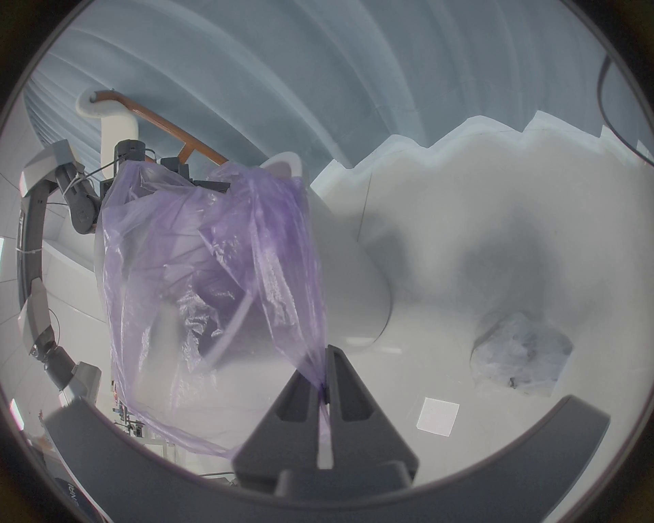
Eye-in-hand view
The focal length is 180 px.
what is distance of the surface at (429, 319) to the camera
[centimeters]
21.8 cm
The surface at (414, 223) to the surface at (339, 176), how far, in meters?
0.299 m
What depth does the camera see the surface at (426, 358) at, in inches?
7.7 in
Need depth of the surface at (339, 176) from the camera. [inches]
19.4 in
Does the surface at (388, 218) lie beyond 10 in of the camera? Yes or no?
yes
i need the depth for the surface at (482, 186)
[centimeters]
22.1 cm
